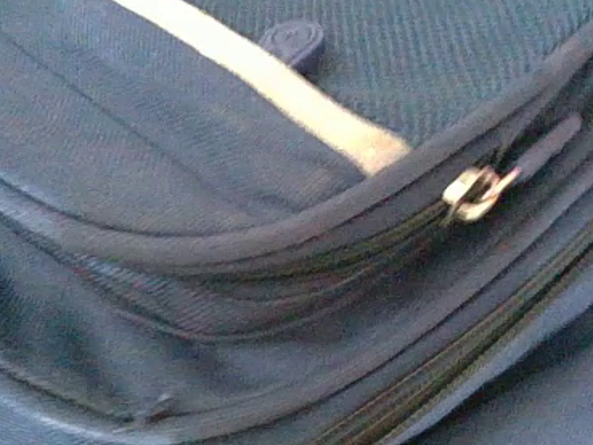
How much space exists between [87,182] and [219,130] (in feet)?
0.090

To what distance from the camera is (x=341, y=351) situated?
114mm

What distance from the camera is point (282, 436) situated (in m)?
0.110

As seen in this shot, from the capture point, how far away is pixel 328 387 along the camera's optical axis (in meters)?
0.111

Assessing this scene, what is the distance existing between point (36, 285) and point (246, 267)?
1.83 inches

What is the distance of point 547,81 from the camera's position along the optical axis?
12.5cm

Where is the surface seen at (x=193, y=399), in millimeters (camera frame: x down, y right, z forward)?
(31, -18, 110)

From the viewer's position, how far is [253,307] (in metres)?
0.114

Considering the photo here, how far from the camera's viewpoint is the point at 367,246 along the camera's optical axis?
0.382ft

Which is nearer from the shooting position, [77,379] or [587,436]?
[77,379]

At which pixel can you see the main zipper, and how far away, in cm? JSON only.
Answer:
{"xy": [515, 298], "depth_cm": 12.5}

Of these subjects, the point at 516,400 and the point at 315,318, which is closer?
the point at 315,318

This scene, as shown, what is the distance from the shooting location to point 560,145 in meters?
0.130

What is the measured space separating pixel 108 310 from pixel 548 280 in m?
0.089

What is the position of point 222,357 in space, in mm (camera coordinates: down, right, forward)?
(25, -13, 114)

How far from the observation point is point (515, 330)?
12.7 centimetres

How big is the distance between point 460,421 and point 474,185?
0.056 m
